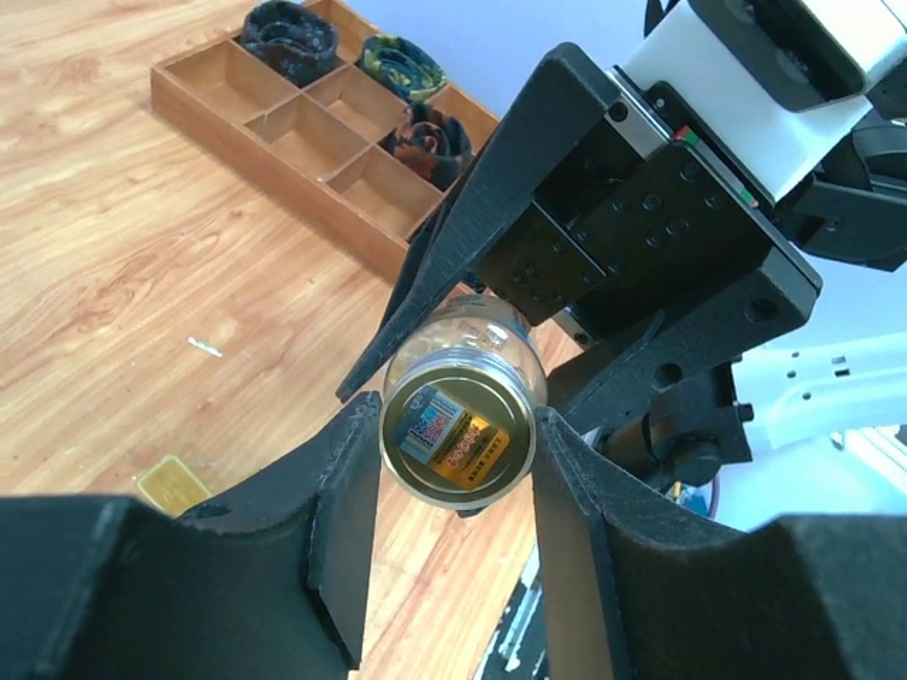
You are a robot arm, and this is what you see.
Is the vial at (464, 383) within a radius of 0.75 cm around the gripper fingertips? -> No.
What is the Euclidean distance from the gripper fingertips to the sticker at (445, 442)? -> Around 1.5 cm, I'd say.
